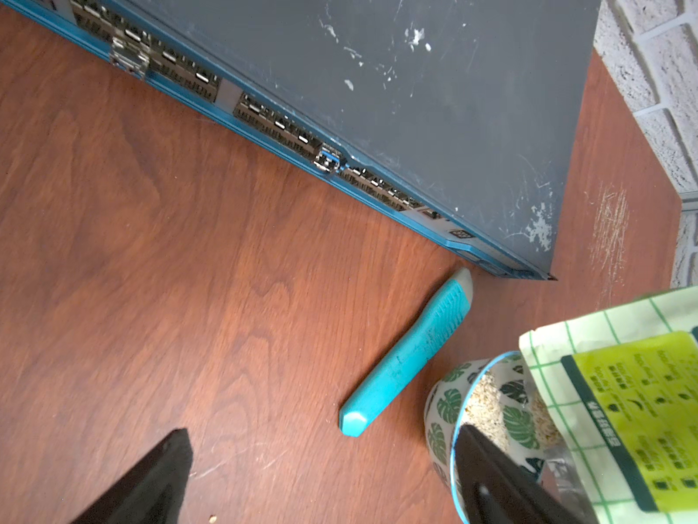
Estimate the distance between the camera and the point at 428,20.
The point at 428,20 appears at a camera distance of 18.5 cm.

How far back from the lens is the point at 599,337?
The point at 599,337 appears at a camera distance of 20.2 cm.

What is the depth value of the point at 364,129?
Looking through the camera, the point at 364,129 is about 16.1 cm away.

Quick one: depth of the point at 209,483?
The estimated depth of the point at 209,483 from the camera is 15.7 cm.

